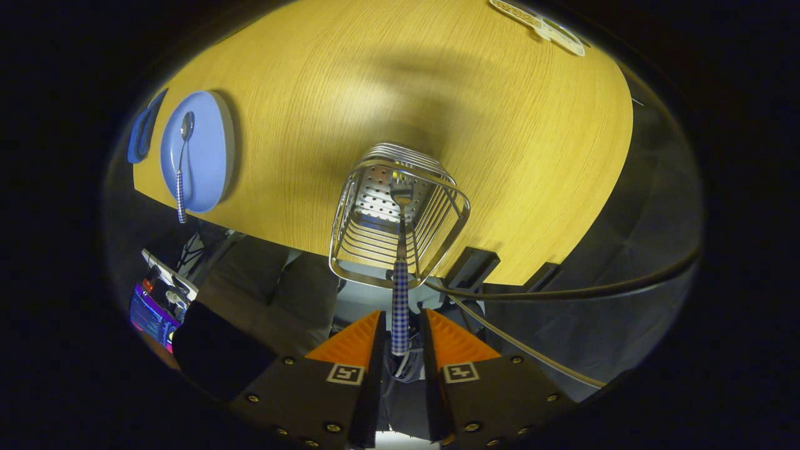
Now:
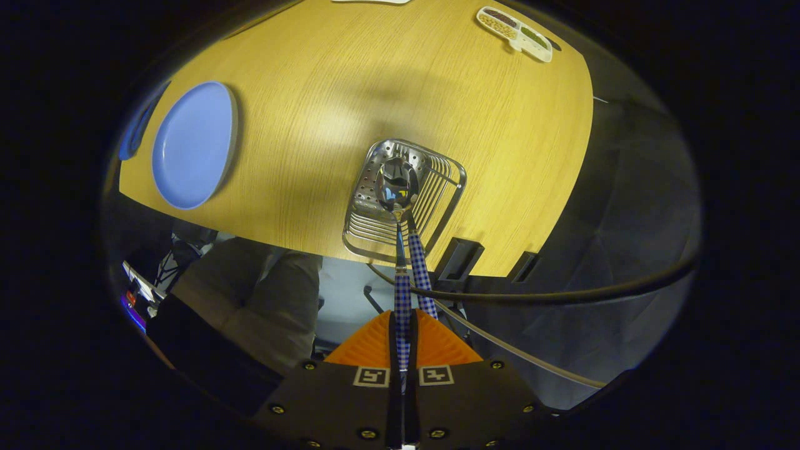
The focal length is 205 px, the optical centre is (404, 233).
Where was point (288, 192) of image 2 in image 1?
[292, 196]
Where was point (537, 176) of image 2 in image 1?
[570, 185]
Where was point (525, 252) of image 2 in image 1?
[546, 263]
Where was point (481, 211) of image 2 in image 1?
[501, 221]
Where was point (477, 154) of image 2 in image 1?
[500, 158]
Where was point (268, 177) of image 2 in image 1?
[271, 181]
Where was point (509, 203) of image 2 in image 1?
[534, 213]
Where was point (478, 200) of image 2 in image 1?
[499, 209]
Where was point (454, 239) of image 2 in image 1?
[467, 248]
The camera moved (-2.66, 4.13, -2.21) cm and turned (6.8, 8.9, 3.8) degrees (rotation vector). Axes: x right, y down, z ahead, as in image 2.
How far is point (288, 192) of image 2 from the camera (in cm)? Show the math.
Same point in image 1: (292, 196)
Lens distortion: too large to triangulate
Estimated depth: about 22.1 cm
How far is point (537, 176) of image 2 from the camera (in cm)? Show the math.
Same point in image 1: (570, 185)
Lens distortion: too large to triangulate
Estimated depth: about 26.6 cm
